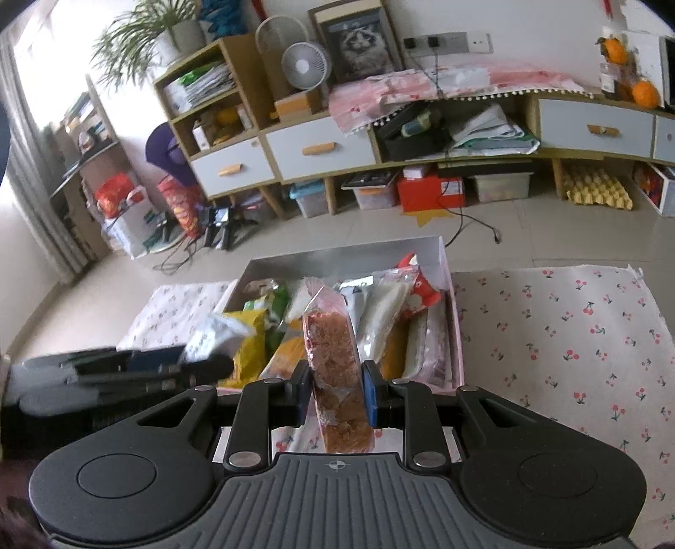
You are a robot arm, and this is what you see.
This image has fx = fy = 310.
Does the spot at pixel (424, 155) lie farther from the camera than the spot at pixel (69, 341)? Answer yes or no. No
How far away does the spot at pixel (78, 270) sit from the point where this was shot, in centimetres? No need to be exact. Don't use digits. One hundred eighty-two centimetres
Depth comparison between the spot at pixel (549, 202) and the spot at pixel (88, 225): which is farther? The spot at pixel (88, 225)
Work out how far the spot at pixel (78, 270) is from the spot at pixel (183, 325). Measure in centimetres. No need to be exact. Don't use digits. Two hundred twenty-seven centimetres
